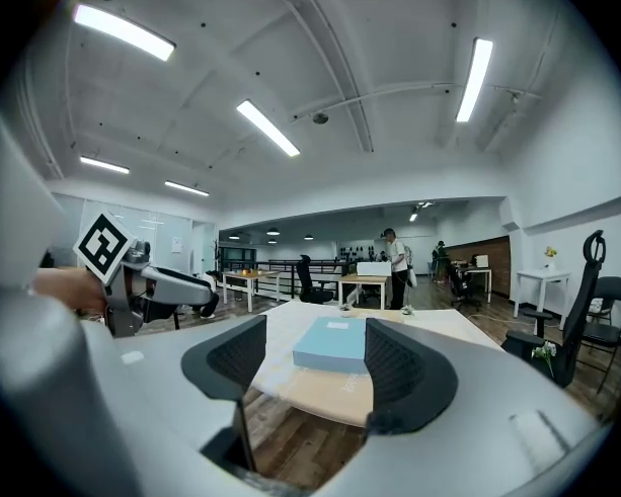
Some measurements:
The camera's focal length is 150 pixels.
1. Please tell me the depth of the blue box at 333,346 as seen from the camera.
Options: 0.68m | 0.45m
0.45m
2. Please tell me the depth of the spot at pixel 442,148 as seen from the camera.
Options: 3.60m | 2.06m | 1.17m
2.06m
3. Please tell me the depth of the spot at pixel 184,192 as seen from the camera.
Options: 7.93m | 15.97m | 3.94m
3.94m
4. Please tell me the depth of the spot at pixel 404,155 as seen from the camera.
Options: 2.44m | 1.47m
2.44m
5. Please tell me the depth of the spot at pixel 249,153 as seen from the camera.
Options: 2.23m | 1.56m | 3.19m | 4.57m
3.19m
